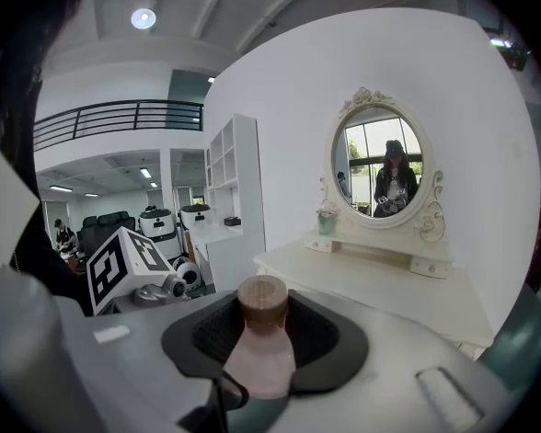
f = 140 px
I'd like to know the distance between the spot at (253, 301) and the brown cap @ (262, 299). I need it in cm. Just the number.
0.7
Is it the spot at (236, 155) or the spot at (261, 301) that's closer to the camera?
spot at (261, 301)
